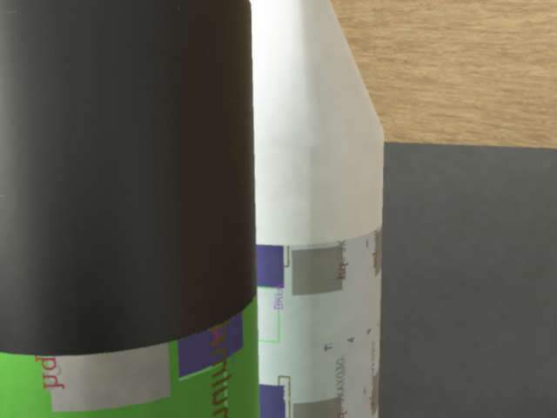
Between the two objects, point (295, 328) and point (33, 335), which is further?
point (295, 328)

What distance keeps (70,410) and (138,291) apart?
0.032 metres

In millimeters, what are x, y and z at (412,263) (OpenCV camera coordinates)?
(129, 52, 746)

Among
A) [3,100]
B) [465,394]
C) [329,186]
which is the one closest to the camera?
[3,100]

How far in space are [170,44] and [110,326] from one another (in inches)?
2.53

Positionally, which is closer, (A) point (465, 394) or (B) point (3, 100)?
(B) point (3, 100)

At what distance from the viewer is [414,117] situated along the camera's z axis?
3.417 meters

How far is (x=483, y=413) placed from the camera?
0.461 metres

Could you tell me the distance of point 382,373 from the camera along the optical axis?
20.27 inches

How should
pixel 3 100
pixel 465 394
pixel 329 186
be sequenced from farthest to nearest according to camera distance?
1. pixel 465 394
2. pixel 329 186
3. pixel 3 100

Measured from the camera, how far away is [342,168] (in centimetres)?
27.7

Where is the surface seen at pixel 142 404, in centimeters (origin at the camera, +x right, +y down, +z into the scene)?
(-3.2, 4.6, 18.2)

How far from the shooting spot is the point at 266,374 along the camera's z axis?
0.954 ft

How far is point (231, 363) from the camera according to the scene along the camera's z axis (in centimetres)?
19.9

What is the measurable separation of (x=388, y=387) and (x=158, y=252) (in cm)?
34.9

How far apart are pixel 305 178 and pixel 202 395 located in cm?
10.3

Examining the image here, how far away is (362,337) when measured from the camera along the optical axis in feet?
0.983

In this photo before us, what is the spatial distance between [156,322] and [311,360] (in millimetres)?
121

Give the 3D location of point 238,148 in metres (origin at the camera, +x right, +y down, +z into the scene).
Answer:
(-0.010, -0.015, 0.191)

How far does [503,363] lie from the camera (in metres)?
0.527

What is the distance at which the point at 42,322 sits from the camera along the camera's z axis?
0.569ft

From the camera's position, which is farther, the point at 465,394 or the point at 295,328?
the point at 465,394

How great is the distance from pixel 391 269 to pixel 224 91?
0.564m
